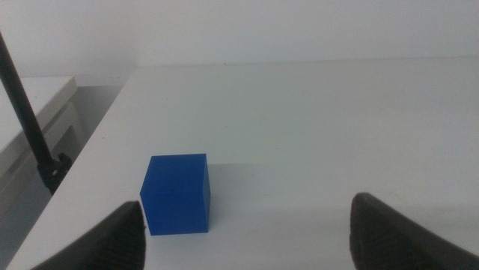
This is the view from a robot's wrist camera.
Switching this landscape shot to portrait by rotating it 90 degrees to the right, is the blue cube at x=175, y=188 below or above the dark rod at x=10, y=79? below
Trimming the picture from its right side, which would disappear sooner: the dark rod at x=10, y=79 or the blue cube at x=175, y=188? the blue cube
